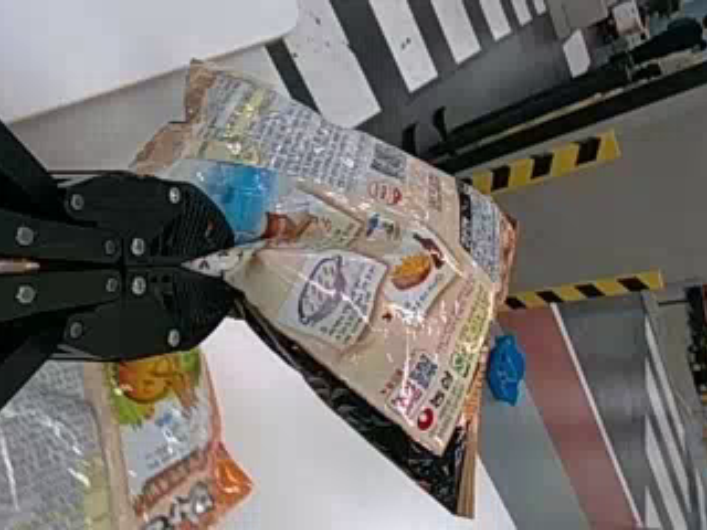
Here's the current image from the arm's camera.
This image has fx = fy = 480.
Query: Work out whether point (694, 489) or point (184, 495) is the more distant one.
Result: point (694, 489)
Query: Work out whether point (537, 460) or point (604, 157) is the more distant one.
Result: point (537, 460)
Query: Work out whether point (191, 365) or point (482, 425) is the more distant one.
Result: point (482, 425)
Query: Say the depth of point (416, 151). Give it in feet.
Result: 7
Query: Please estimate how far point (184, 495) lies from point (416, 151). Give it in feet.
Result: 7
